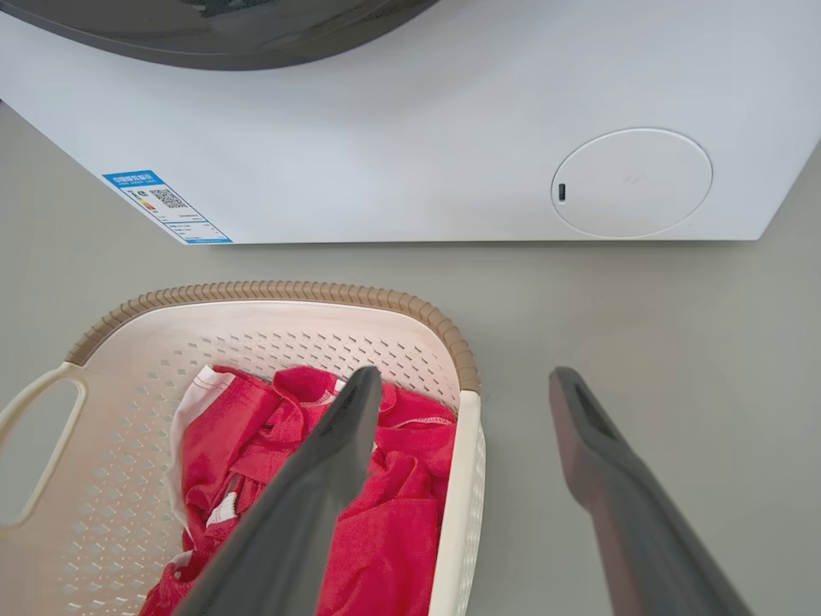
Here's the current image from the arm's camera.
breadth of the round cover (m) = 0.10
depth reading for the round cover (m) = 0.27
